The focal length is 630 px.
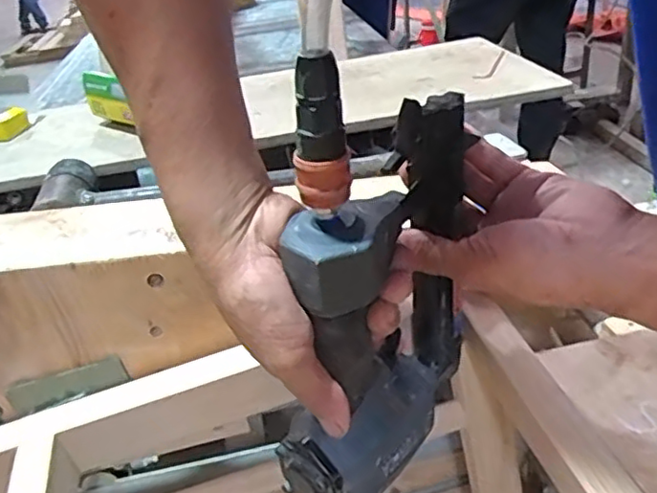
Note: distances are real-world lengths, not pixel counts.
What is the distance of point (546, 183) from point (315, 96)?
0.577 ft

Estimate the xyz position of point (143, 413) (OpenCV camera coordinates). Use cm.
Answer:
(-13.9, 12.5, 47.5)

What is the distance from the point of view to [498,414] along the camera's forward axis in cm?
57.0

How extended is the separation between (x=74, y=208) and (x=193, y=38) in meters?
0.255

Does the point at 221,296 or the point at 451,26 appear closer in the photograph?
the point at 221,296

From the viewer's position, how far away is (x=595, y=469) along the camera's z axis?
35.4 centimetres

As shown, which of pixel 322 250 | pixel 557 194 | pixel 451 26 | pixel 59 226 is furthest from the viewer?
pixel 451 26

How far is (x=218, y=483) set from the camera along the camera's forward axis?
54.1 centimetres

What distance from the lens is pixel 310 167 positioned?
11.77 inches

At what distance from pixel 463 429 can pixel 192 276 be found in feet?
0.909

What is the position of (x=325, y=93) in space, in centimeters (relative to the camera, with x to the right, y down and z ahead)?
(-0.1, -7.0, 28.4)

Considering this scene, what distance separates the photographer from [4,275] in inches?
16.84

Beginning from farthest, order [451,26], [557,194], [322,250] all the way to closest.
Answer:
[451,26] → [557,194] → [322,250]

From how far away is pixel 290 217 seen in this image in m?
0.345

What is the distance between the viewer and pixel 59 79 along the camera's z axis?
157.1 cm

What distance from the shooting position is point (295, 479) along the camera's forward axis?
1.297 ft

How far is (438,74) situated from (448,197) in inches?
18.23

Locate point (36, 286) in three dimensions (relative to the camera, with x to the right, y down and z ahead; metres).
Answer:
(-0.204, 0.028, 0.434)

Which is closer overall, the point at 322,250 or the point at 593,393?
the point at 322,250

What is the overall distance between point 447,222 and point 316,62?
0.525ft

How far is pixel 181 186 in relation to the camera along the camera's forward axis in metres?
0.320

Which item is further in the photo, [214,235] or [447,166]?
[447,166]

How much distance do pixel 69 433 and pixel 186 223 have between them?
0.773 feet
